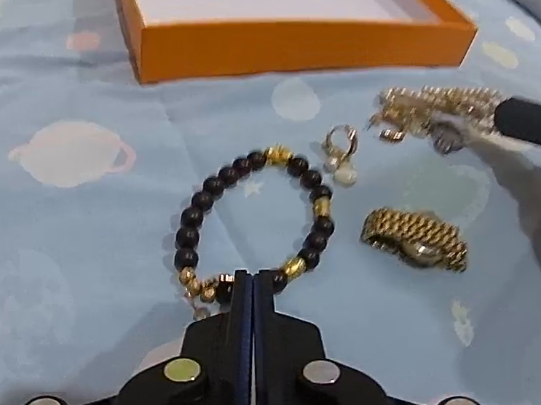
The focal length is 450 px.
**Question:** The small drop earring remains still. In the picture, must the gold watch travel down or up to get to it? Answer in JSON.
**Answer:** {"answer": "up"}

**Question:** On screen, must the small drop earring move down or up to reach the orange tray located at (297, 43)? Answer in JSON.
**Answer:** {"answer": "up"}

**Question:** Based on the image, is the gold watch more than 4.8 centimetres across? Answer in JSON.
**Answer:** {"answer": false}

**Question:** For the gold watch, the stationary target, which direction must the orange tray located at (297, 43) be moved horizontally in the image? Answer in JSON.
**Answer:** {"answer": "right"}

